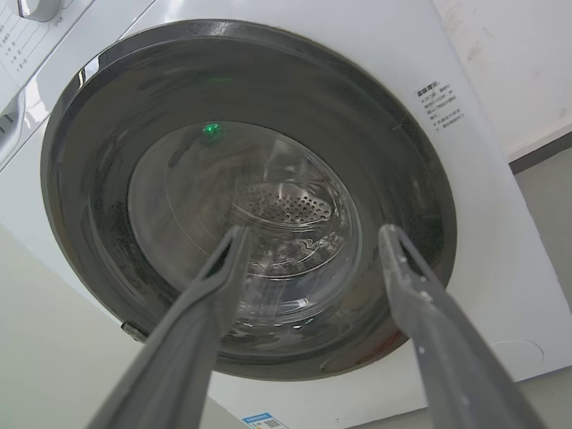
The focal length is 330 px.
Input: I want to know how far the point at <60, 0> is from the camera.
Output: 34.1 cm.
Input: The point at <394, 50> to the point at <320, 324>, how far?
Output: 36.0 cm.
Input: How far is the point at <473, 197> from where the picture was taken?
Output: 34.7 cm.
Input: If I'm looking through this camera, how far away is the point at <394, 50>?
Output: 29.3 cm.
